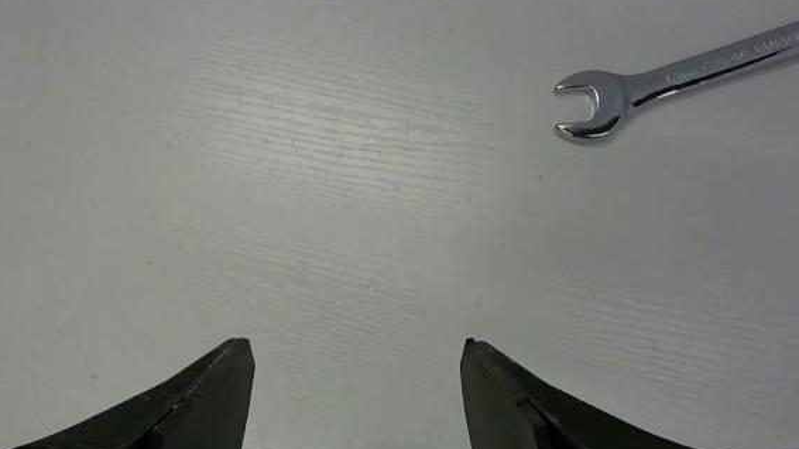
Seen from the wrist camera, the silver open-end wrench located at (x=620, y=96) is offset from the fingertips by 12.4 centimetres right.
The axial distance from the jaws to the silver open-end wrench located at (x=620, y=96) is 15.1 centimetres.
